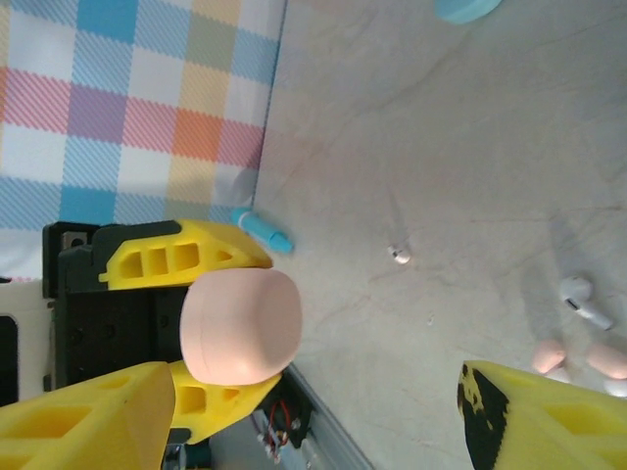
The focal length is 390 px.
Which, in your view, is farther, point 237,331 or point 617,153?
point 617,153

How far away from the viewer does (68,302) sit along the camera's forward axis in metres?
0.162

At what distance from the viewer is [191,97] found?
735 mm

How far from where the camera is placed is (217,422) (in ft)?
0.466

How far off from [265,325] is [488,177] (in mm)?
232

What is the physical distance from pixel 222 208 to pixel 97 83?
313mm

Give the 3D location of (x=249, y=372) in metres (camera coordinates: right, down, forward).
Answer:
(-0.020, 0.045, 0.126)

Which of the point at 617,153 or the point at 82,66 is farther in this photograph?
the point at 82,66

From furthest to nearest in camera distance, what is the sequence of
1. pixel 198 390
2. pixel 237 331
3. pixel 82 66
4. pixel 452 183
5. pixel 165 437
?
1. pixel 82 66
2. pixel 452 183
3. pixel 198 390
4. pixel 237 331
5. pixel 165 437

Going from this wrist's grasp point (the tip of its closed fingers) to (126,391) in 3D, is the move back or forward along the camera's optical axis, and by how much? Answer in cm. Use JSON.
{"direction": "back", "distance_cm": 1.9}

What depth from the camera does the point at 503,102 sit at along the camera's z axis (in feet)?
0.932

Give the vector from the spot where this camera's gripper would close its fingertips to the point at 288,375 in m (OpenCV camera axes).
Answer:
(-0.031, 0.163, 0.455)

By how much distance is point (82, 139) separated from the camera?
67.2 cm

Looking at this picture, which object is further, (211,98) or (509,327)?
(211,98)

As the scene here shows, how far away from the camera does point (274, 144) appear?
700mm

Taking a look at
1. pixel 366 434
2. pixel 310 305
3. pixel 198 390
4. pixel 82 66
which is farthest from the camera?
pixel 82 66

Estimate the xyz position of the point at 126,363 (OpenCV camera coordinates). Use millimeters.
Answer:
(-86, 60, 181)

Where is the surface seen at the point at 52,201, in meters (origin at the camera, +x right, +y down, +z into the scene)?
(-0.452, -0.062, 0.672)

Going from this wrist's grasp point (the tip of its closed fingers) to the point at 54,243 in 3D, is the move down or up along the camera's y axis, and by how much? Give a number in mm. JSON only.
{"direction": "up", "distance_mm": 32}

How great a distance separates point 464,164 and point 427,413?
0.684ft

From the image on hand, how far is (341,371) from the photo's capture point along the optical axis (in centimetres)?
43.9

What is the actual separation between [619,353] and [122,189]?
2.429 feet

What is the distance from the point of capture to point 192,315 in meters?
0.129

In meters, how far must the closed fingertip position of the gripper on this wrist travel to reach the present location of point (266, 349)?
0.039

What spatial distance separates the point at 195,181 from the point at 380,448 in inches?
23.24

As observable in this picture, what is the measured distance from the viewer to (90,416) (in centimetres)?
6.6

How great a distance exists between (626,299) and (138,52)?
76.4 centimetres
